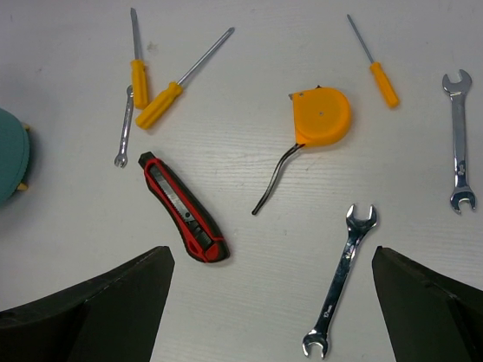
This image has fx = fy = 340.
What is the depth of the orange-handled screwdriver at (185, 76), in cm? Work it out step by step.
Physical size ≈ 16.3 cm
Opposite edges: (139, 126), (233, 27)
Apparent size = √((233 - 139)² + (126 - 27)²) = 137 px
Distance from the camera = focal length × physical size / apparent size = 340 × 16.3 / 137 = 40.5 cm
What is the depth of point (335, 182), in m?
0.33
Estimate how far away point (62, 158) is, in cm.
44.8
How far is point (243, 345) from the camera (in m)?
0.33
